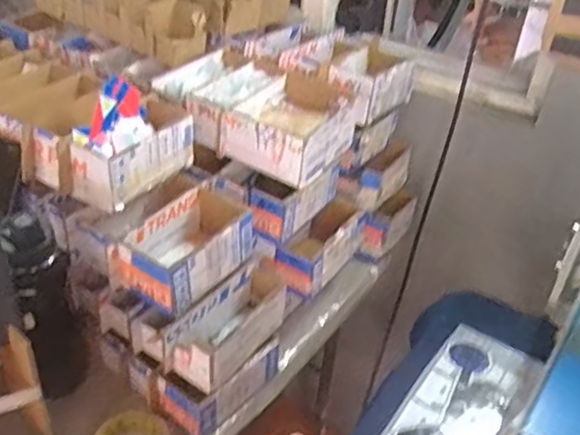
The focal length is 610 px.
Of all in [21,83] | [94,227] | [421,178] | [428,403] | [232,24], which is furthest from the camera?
[421,178]

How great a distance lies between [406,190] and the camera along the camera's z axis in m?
1.154

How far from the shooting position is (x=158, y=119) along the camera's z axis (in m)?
0.868

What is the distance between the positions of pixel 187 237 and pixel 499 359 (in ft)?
1.407

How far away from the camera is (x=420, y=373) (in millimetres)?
723

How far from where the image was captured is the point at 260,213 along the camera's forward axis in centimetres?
83.9

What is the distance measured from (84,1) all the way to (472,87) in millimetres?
664

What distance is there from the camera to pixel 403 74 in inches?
39.51

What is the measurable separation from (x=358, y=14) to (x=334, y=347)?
727 mm

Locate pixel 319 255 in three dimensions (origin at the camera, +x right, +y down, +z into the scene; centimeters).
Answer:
(4.2, 5.3, 86.9)

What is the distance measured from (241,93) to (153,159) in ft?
0.618

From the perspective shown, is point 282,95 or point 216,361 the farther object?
point 282,95

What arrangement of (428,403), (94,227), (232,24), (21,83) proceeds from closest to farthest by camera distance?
(428,403), (94,227), (21,83), (232,24)

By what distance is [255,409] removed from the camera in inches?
34.01

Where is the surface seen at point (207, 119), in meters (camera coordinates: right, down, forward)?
(-0.117, -0.139, 0.869)

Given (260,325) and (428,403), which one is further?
(260,325)

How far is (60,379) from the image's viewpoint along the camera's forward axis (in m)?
0.832

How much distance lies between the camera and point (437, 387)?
2.332 feet

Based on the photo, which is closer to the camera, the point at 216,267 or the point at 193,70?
the point at 216,267

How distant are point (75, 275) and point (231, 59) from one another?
0.446m

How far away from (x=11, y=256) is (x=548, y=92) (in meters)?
0.807

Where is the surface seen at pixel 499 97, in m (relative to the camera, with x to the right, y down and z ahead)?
(0.347, -0.199, 1.035)

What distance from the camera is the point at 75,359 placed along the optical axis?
0.834 m
